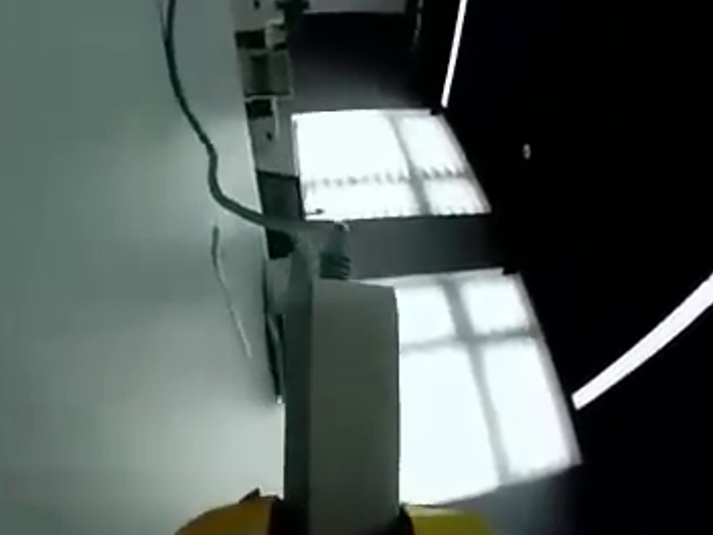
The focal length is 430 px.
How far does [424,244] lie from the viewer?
3608 millimetres

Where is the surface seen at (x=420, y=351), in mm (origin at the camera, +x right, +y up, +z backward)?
(476, -616, -3090)

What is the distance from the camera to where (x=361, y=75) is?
5.136 m

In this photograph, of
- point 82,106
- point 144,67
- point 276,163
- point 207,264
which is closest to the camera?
point 82,106

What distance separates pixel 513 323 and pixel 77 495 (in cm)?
344.7

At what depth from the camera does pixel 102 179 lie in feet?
0.640

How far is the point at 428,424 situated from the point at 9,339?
2944 millimetres

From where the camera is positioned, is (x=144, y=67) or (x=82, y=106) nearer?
(x=82, y=106)

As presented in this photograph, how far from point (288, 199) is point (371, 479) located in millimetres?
2886

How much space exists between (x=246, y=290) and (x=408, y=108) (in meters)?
4.595

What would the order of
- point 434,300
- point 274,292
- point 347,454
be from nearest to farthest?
point 347,454
point 274,292
point 434,300

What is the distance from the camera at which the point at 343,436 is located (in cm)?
10.2

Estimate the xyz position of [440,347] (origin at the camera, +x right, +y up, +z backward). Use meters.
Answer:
(0.636, -0.593, -3.122)

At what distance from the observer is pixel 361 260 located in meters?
3.471

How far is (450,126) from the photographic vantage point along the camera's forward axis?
15.112 ft

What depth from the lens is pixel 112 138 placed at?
20.8cm

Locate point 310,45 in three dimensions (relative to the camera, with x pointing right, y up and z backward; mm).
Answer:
(-597, 3147, -5421)

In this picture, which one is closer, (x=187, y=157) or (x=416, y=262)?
(x=187, y=157)

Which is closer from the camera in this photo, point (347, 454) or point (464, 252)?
point (347, 454)

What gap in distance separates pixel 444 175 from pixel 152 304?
418.7cm

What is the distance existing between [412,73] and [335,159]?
208.0cm

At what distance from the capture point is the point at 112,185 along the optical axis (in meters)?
0.208

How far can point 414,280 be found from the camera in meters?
3.425
